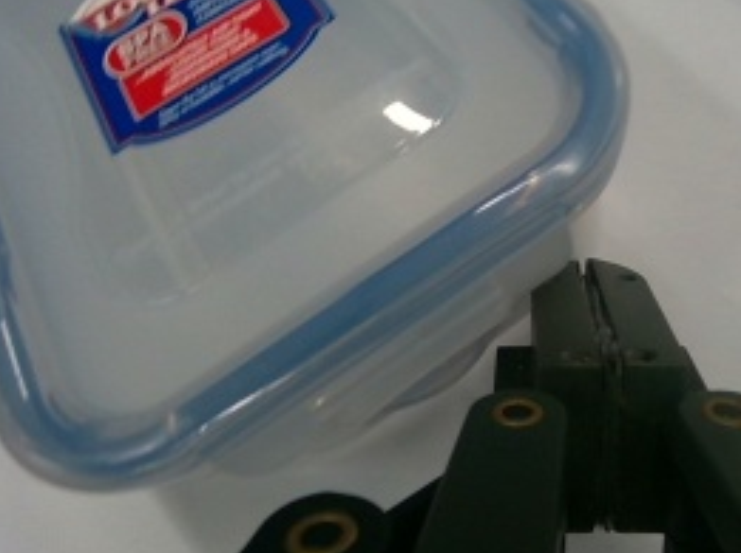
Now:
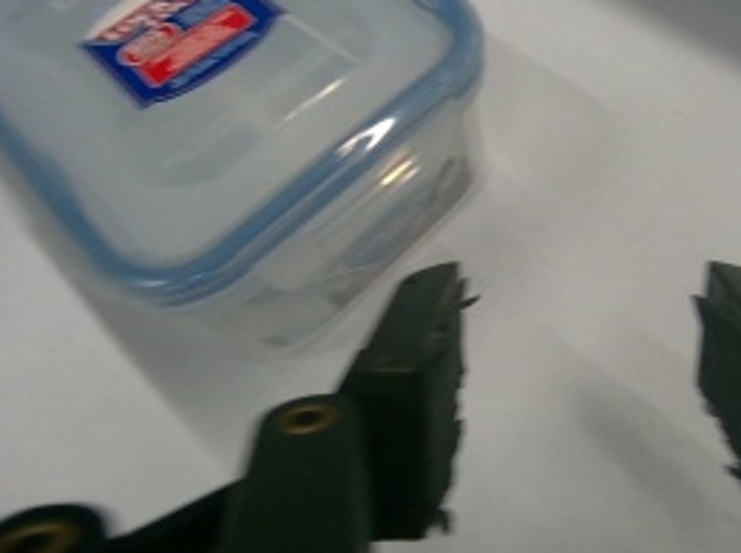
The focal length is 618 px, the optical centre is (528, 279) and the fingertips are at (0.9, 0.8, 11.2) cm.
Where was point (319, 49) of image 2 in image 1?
[373, 91]
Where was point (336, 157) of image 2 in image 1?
[375, 288]
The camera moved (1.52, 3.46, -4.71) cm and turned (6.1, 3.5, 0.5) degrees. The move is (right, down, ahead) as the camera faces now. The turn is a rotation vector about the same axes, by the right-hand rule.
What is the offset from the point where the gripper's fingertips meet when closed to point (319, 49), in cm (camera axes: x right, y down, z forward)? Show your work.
In image 1: (373, 91)
Lens distortion: small
With the camera's turn undone = (373, 91) rotated by (-6.1, -3.5, -0.5) degrees = (335, 160)
Shift in y = 160 − 49 = 111 px
Pixels from centre = 160 − 279 = -119 px
Depth = (focal length × move down − pixels from centre × move ahead) / shift = (618 × 3.46 − (-119) × (-4.71)) / 111 = (2138.28 − 560.49) / 111 = 1577.79 / 111 = 14.2 cm
Right of the camera = (x − centre x) × depth / focal length = (319 − 528) × 14.2 / 618 = -4.8 cm
Down from the camera = (y − centre y) × depth / focal length = (49 − 279) × 14.2 / 618 = -5.3 cm
Offset = (right, down, depth) − fingertips = (-4.8, -5.3, 14.2) − (0.9, 0.8, 11.2) = (-5.7, -6.1, 3.0) cm
Would the fingertips close on that exact spot? no
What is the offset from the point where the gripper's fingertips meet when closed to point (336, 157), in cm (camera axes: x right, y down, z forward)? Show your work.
In image 1: (375, 288)
Lens distortion: small
With the camera's turn undone = (375, 288) rotated by (-6.1, -3.5, -0.5) degrees = (333, 356)
Shift in y = 356 − 157 = 199 px
Pixels from centre = 356 − 279 = 77 px
Depth = (focal length × move down − pixels from centre × move ahead) / shift = (618 × 3.46 − 77 × (-4.71)) / 199 = (2138.28 − (-362.67)) / 199 = 2500.95 / 199 = 12.6 cm
Right of the camera = (x − centre x) × depth / focal length = (336 − 528) × 12.6 / 618 = -3.9 cm
Down from the camera = (y − centre y) × depth / focal length = (157 − 279) × 12.6 / 618 = -2.5 cm
Offset = (right, down, depth) − fingertips = (-3.9, -2.5, 12.6) − (0.9, 0.8, 11.2) = (-4.8, -3.3, 1.4) cm
Would the fingertips close on that exact spot? no
